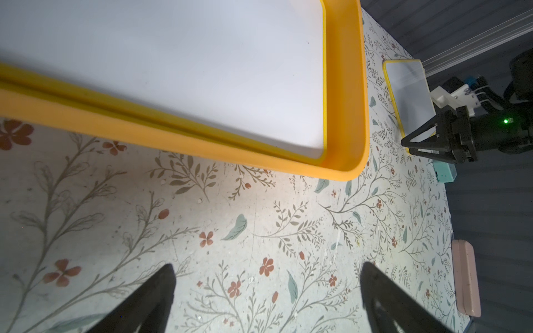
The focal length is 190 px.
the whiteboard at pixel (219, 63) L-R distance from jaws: 3.6 cm left
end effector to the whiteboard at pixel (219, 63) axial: 10.1 cm
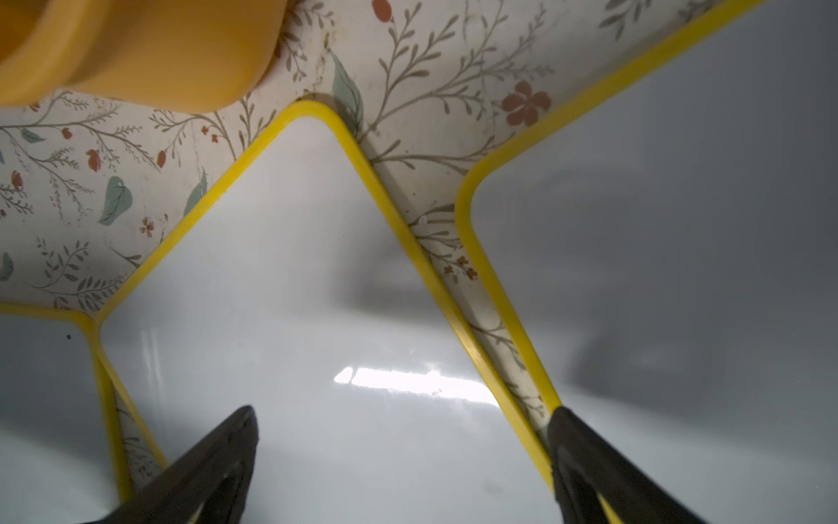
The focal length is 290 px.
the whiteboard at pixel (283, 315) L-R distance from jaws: 6.2 cm left
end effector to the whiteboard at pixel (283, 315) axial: 5.7 cm
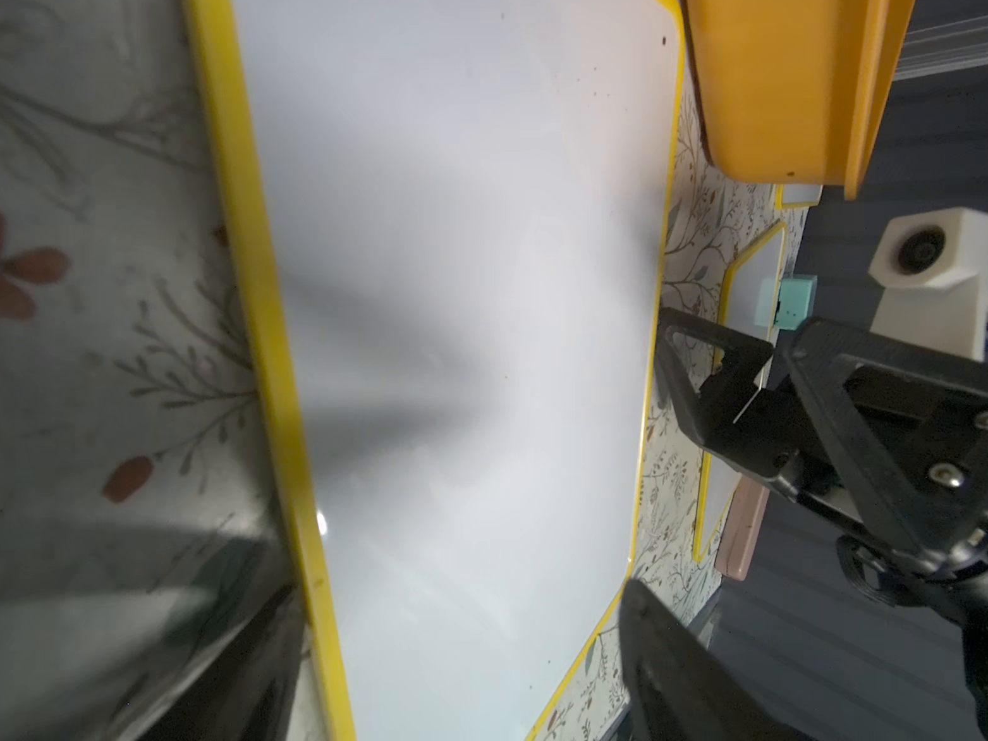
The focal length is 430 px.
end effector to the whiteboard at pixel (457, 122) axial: 6.0 cm
